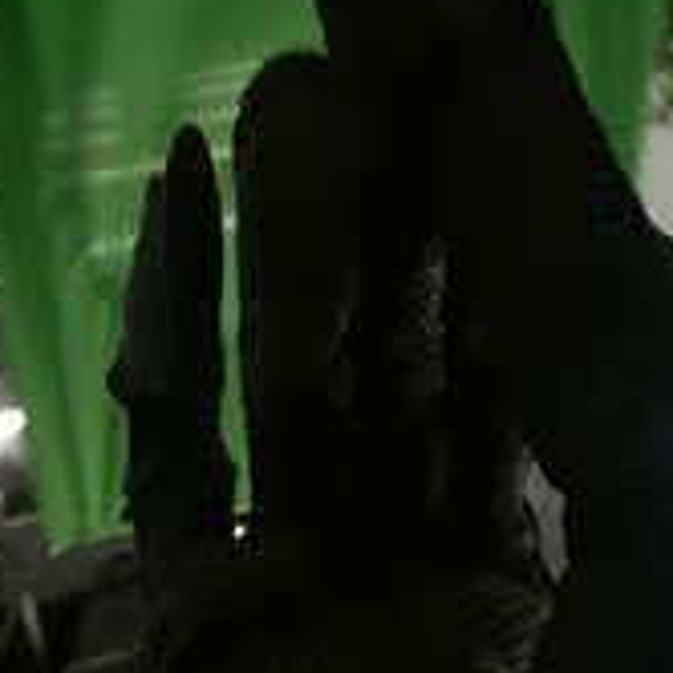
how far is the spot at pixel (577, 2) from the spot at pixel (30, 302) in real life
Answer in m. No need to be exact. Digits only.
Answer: 1.6
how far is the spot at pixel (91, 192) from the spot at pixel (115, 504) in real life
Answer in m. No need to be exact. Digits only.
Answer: 0.6
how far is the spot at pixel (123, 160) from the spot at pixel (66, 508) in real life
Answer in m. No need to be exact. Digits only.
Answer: 0.7
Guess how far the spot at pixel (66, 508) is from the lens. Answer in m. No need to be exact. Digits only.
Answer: 1.4
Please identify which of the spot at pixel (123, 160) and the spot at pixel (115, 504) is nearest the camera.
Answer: spot at pixel (123, 160)
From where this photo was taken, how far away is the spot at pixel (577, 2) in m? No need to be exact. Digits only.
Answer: 1.2
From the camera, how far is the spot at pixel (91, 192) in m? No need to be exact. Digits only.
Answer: 1.2
